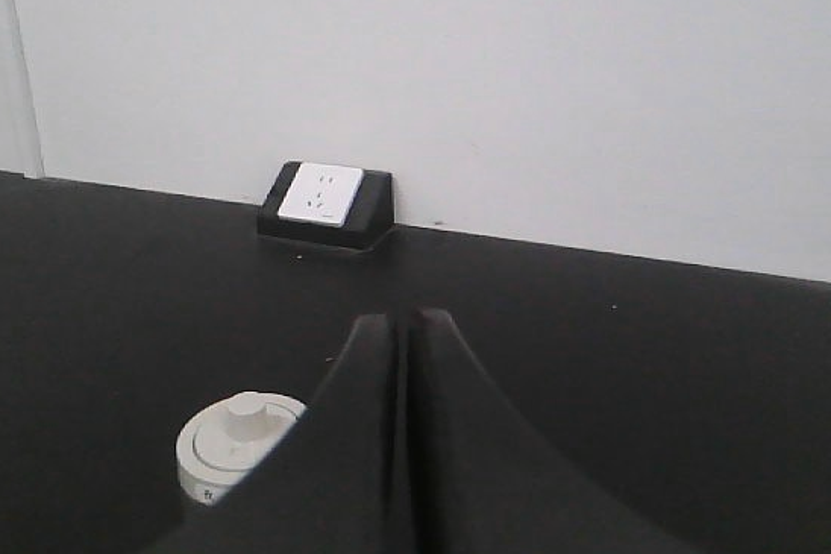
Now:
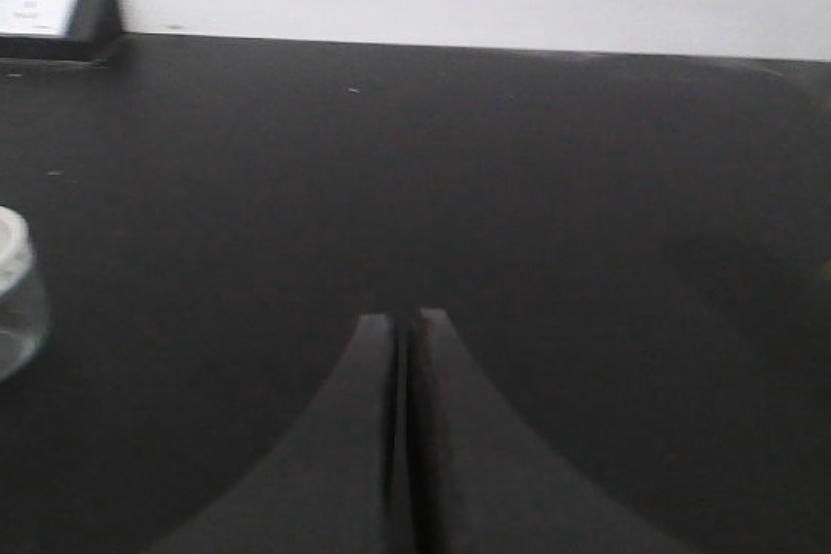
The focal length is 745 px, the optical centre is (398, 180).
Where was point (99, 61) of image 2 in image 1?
[370, 250]
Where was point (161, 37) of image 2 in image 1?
[426, 231]
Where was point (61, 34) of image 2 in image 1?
[342, 223]
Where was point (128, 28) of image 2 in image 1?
[397, 220]
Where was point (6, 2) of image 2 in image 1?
[300, 191]
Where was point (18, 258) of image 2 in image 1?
hidden
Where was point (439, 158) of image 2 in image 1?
[710, 396]
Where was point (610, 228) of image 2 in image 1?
out of view
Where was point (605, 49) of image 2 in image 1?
out of view
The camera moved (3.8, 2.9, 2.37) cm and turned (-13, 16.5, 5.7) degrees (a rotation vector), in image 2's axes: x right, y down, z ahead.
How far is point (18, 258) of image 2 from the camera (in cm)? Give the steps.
In image 1: hidden, so can't triangulate
Depth by eye ≈ 40.0 cm
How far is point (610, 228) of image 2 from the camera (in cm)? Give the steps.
In image 1: out of view, so can't triangulate
Depth by eye ≈ 56.5 cm
